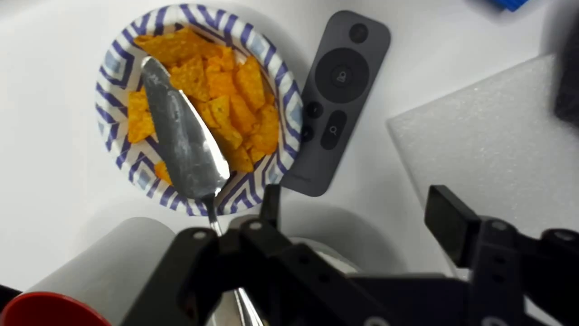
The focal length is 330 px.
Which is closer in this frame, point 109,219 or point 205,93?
point 205,93

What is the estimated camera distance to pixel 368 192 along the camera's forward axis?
274 mm

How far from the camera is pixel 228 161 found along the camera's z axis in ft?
0.891

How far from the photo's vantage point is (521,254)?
0.106 metres

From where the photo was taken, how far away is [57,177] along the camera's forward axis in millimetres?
305

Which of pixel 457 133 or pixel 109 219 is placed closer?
pixel 457 133

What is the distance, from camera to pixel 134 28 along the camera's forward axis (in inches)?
8.68

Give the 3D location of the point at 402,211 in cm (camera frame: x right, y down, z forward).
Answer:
(9.2, 3.9, 27.6)

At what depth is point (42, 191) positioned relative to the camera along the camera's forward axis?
31.2 cm

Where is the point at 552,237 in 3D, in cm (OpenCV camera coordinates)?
(8.9, 2.5, 11.3)

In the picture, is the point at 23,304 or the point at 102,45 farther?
the point at 102,45

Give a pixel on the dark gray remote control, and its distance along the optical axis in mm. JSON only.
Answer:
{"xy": [337, 102], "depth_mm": 249}

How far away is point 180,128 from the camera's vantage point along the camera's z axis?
0.812 feet

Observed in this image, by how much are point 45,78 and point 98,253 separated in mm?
154

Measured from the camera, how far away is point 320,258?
9.4cm

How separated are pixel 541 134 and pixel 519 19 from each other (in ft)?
0.268

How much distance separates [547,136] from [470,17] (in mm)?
102

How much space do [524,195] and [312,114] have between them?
174 millimetres
